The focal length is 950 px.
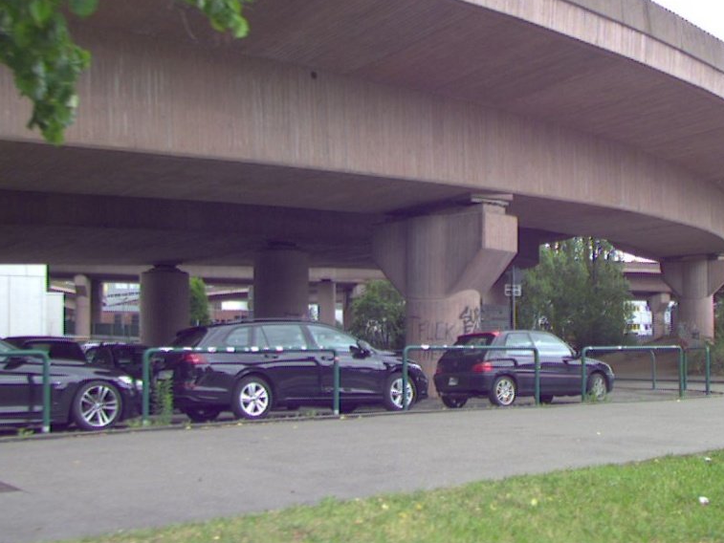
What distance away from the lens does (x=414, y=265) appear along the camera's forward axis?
963 inches

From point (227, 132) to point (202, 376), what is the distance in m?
6.25

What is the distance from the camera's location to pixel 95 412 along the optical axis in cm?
1226

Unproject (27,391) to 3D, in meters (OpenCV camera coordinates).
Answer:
(-4.09, 1.42, 11.71)

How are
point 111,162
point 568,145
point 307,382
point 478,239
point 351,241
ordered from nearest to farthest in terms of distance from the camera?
point 307,382 < point 111,162 < point 478,239 < point 568,145 < point 351,241

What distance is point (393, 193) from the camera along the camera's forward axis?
2375 centimetres

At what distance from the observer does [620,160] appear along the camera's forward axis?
95.2 ft

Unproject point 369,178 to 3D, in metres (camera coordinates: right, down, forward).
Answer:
(0.18, -2.01, 21.34)

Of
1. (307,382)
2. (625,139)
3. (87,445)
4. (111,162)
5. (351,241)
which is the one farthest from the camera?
(351,241)

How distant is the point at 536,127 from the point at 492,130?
2072 millimetres

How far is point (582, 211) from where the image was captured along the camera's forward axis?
30.3 metres

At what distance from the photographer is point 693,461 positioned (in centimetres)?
866

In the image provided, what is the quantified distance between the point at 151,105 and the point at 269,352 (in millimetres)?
5657

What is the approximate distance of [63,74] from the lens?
4457 millimetres

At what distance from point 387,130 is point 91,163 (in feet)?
21.2

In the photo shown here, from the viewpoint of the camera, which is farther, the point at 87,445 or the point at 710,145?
the point at 710,145

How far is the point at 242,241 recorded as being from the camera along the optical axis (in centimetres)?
3498

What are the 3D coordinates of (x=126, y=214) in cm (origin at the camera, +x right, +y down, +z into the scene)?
(-702, -162, 2885)

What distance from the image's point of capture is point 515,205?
2740 cm

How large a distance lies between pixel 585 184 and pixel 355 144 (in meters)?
9.52

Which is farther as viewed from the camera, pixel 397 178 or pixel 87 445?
pixel 397 178

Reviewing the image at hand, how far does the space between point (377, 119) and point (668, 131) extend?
40.8ft

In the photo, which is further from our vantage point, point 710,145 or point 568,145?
point 710,145
